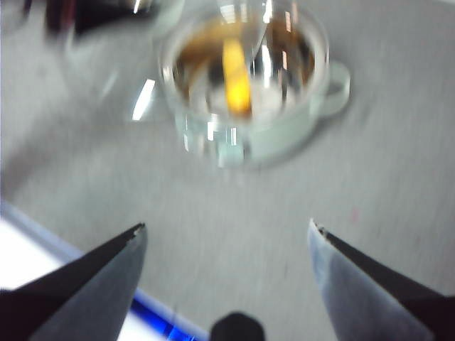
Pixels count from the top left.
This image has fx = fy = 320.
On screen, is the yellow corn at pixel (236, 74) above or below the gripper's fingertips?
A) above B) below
A
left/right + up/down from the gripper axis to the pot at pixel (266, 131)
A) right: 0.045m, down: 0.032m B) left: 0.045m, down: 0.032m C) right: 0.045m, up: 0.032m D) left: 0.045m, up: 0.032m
A
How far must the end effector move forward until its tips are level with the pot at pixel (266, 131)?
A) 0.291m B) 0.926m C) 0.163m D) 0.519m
A
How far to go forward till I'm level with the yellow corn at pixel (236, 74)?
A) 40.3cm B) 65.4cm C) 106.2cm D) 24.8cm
A
